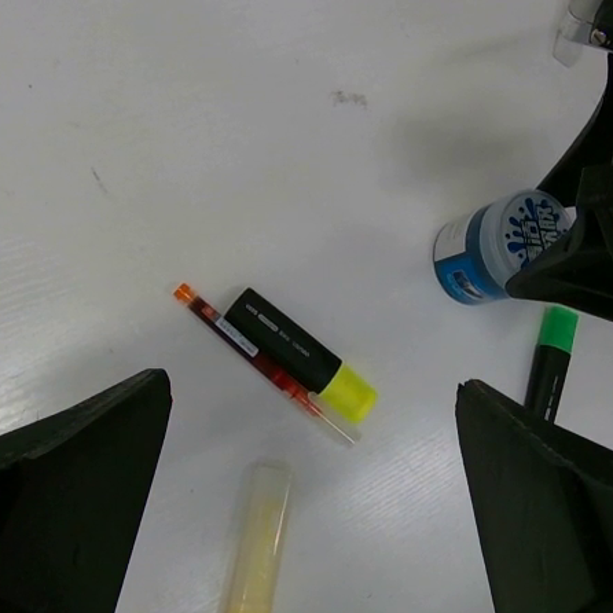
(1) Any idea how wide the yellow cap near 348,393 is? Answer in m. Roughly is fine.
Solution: 0.03m.
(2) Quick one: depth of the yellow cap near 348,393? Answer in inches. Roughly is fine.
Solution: 13in.
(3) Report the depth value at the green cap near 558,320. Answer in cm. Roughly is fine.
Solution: 41cm.
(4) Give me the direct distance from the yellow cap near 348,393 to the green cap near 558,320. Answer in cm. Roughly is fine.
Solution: 19cm.
